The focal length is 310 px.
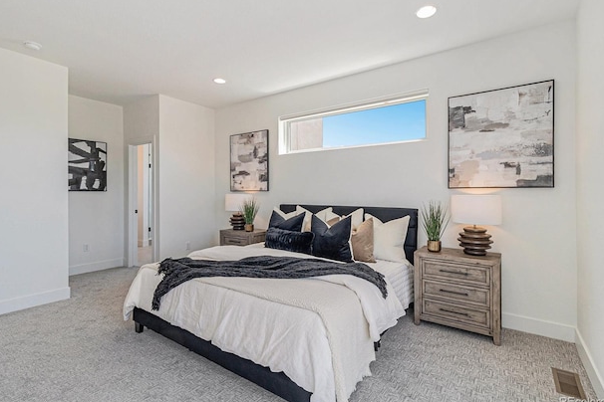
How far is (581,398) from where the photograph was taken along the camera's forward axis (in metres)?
1.90

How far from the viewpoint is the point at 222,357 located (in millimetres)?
2086

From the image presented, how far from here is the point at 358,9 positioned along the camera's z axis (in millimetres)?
2492

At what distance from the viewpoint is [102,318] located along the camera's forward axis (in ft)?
10.3

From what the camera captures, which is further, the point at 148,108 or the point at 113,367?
the point at 148,108

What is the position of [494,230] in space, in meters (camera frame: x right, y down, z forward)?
(1.86, 0.28, 2.97)

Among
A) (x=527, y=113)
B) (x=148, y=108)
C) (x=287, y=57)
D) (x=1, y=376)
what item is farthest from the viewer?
(x=148, y=108)

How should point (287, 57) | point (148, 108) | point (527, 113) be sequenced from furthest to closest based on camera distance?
point (148, 108) → point (287, 57) → point (527, 113)

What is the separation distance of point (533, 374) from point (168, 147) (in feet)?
16.4

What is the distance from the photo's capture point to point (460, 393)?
6.37 feet

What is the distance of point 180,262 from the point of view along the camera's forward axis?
273 cm

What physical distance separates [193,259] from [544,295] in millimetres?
3197

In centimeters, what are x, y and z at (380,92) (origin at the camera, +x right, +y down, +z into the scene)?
(93, -130, 367)

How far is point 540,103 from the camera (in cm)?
271

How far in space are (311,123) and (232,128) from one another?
5.10 ft

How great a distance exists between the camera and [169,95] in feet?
15.5

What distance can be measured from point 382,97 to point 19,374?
409 centimetres

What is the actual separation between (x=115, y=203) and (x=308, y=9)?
4618 mm

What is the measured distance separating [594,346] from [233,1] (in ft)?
11.6

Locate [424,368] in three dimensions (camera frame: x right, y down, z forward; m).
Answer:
(0.88, 1.20, 2.22)

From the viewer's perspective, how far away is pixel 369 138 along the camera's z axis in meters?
3.86

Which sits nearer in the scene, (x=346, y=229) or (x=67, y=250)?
(x=346, y=229)
